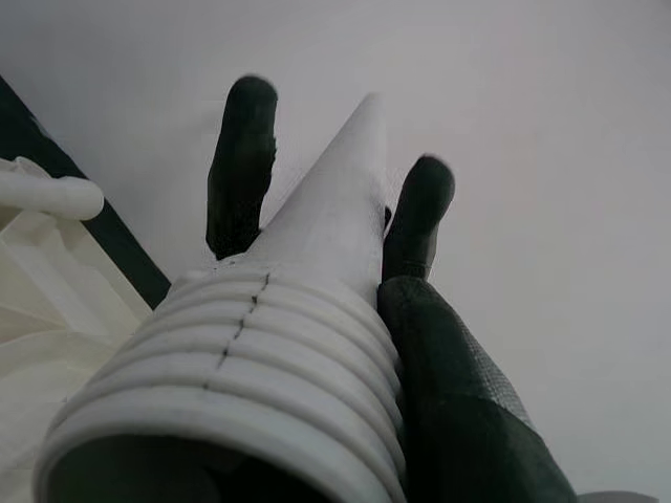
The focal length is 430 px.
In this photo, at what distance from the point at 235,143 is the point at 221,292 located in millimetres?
72

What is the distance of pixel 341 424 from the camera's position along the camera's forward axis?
0.066 m

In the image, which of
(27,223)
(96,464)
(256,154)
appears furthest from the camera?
(27,223)

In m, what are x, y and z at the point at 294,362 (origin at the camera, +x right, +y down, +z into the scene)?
(-0.008, 0.017, 0.071)

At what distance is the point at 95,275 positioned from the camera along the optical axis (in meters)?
0.503

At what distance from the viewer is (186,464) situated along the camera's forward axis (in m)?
0.073

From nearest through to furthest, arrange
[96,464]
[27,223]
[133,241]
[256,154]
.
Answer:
[96,464]
[256,154]
[27,223]
[133,241]

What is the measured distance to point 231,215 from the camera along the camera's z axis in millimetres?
135

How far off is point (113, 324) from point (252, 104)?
41.0 cm

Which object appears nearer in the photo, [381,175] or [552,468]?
[552,468]

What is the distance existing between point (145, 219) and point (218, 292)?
2.478ft

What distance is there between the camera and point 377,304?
0.088 metres

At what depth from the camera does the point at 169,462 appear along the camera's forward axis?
73mm

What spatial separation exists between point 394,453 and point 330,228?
5.2 cm

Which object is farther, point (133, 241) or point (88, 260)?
point (133, 241)

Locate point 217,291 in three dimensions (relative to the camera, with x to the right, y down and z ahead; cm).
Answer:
(-2.3, 0.6, 8.2)

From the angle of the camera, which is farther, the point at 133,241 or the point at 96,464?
the point at 133,241

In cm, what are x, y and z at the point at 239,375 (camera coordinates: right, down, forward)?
(-1.6, 1.8, 6.7)

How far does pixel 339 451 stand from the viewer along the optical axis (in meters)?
0.063

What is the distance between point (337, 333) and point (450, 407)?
0.022 metres

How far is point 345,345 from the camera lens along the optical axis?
0.247ft

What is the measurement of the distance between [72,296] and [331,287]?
45.3cm

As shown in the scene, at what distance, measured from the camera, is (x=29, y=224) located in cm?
42.3
